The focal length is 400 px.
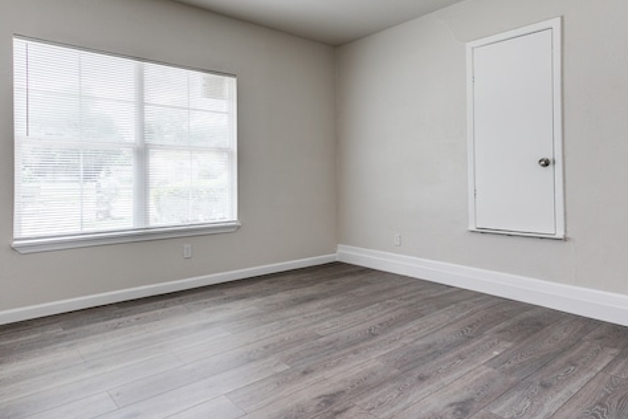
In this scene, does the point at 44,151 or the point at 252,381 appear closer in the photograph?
the point at 252,381

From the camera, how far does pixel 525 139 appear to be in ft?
10.8

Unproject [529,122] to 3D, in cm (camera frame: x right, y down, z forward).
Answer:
(176, -71, 326)

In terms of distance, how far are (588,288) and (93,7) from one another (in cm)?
443

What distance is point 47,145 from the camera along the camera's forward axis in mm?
2946

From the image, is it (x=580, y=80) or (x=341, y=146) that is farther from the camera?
(x=341, y=146)

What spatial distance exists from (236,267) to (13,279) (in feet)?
6.11

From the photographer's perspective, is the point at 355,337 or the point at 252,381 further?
the point at 355,337

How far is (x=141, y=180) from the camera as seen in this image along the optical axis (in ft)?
11.3

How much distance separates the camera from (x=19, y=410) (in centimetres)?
180

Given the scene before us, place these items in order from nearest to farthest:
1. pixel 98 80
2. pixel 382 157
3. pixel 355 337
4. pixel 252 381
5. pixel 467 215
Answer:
pixel 252 381 < pixel 355 337 < pixel 98 80 < pixel 467 215 < pixel 382 157

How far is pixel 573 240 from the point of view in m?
3.10

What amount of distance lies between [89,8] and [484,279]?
406cm

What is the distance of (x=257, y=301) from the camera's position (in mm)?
3380

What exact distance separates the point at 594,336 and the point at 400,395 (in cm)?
158

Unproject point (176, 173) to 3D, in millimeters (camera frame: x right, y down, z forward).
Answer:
(-1286, -346, 3683)

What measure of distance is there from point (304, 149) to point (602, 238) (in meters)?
2.93

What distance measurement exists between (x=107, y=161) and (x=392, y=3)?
9.57 ft

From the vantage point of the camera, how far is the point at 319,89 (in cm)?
477

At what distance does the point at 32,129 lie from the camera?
288 centimetres

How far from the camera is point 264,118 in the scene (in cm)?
426

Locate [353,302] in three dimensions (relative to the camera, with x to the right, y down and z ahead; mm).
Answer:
(323, 770, 3354)

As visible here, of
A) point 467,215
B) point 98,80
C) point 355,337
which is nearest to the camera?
point 355,337
